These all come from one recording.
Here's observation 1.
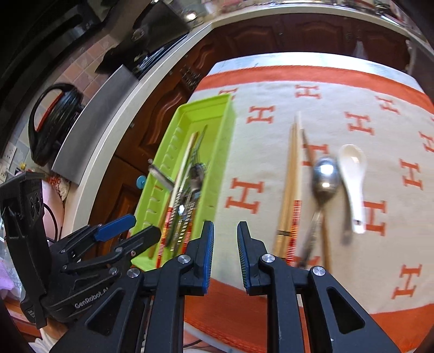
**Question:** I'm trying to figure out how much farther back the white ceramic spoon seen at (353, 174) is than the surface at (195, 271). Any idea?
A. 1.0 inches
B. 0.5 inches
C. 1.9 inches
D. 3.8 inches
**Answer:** D.

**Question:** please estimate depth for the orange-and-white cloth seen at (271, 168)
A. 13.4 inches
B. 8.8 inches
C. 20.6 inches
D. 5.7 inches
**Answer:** B.

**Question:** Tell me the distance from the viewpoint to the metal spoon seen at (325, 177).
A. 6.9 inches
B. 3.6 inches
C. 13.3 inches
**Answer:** A.

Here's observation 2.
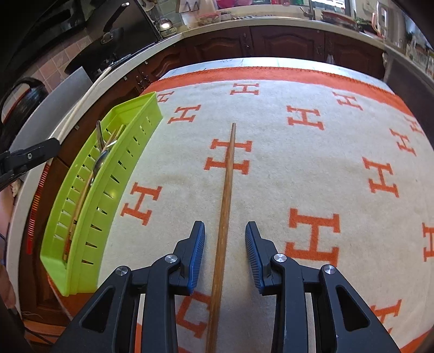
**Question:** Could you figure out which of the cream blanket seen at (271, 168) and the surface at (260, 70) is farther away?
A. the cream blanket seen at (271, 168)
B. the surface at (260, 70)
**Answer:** B.

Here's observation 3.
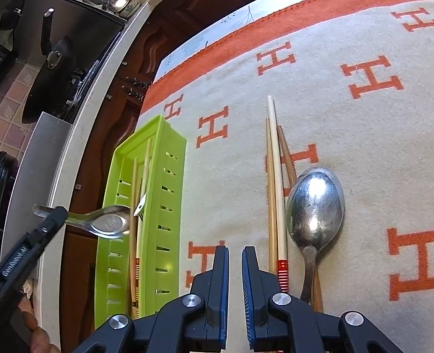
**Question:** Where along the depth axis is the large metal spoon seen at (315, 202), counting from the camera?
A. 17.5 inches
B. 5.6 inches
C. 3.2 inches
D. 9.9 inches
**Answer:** B.

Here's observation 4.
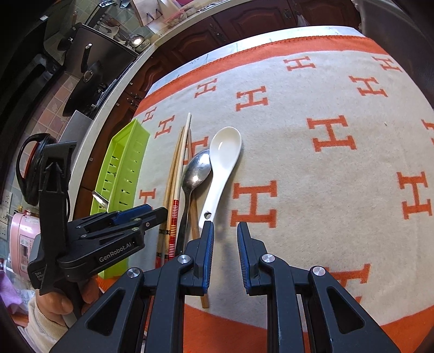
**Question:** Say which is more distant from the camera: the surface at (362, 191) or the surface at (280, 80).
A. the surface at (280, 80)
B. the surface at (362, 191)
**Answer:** A.

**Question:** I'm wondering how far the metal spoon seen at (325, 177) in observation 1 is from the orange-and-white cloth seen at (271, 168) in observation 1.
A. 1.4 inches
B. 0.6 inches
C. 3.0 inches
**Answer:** C.

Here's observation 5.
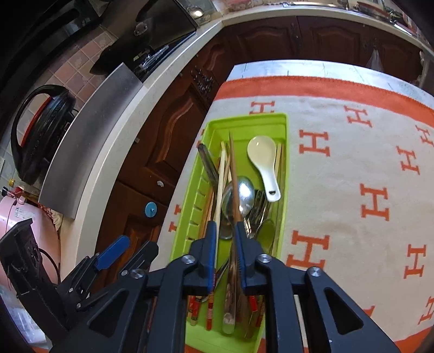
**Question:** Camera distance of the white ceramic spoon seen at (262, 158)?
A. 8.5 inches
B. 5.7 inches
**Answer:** A.

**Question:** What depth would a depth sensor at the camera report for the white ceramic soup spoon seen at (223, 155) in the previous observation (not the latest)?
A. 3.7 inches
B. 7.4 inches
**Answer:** B.

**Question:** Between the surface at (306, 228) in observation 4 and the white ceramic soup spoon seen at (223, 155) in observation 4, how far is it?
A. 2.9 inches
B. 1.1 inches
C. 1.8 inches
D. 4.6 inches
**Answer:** D.

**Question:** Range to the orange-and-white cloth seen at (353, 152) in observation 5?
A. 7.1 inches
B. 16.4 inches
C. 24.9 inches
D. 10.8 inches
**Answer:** A.

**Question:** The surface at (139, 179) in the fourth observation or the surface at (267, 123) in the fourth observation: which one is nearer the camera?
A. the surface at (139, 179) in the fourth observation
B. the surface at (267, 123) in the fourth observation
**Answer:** B.

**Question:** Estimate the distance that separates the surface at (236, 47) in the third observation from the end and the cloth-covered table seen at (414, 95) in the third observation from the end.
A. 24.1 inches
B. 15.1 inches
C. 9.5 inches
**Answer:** C.

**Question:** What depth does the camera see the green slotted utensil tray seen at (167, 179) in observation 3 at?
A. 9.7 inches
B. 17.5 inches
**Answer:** A.

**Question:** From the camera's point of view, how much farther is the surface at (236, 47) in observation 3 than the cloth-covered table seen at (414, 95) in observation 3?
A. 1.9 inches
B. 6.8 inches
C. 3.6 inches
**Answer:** B.

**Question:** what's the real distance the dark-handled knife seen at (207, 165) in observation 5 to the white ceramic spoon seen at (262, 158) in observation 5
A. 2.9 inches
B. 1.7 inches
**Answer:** A.

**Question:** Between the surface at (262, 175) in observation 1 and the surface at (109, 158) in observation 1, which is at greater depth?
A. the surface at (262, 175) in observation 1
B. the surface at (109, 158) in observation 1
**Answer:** B.

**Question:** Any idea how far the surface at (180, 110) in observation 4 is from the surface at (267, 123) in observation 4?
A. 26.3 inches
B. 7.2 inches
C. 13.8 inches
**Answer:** B.

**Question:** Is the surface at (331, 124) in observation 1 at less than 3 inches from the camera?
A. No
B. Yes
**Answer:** A.

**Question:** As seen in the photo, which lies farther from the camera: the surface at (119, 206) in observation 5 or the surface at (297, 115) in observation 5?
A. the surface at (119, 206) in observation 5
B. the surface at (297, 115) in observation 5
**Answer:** A.

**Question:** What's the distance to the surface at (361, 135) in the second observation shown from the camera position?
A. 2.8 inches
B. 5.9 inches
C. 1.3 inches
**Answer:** B.

